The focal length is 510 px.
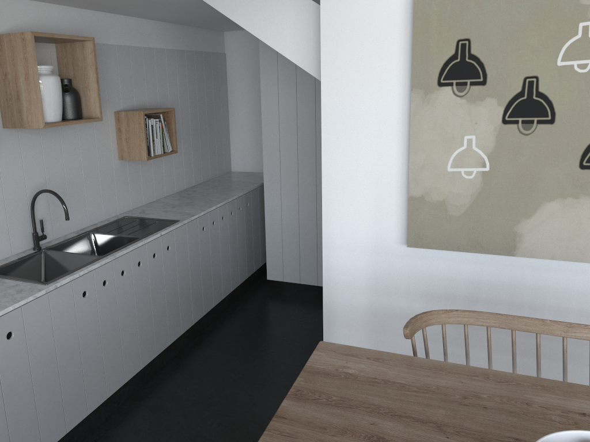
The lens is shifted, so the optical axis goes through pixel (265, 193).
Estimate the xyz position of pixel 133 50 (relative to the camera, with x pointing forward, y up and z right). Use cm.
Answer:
(374, 106, -97)

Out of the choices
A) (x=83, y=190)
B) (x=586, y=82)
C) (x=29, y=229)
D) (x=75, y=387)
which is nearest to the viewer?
(x=586, y=82)

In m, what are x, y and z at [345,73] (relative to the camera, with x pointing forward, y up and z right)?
(2.60, 0.62, 0.41)

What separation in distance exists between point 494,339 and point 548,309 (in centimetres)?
31

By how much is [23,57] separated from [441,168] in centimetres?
216

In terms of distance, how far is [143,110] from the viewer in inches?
143

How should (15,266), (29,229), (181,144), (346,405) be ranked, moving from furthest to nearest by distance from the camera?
(181,144), (29,229), (15,266), (346,405)

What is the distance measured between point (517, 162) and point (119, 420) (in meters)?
2.44

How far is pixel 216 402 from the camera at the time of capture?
2925 mm

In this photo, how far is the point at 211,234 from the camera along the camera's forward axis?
12.5 ft

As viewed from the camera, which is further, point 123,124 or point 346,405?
point 123,124

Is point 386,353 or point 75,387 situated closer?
point 386,353

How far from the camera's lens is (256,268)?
15.2ft

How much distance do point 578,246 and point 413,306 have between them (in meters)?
0.83

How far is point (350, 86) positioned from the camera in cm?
260

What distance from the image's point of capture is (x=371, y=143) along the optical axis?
2624mm

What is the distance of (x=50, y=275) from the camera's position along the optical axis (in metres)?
2.86

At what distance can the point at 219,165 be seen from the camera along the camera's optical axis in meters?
5.07

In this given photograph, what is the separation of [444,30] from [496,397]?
1.60 metres

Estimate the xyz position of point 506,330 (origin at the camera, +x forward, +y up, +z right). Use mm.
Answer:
(2561, -686, 1215)

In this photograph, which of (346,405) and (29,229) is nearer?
(346,405)

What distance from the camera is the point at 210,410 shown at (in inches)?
113

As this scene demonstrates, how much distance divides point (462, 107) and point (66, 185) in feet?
7.71
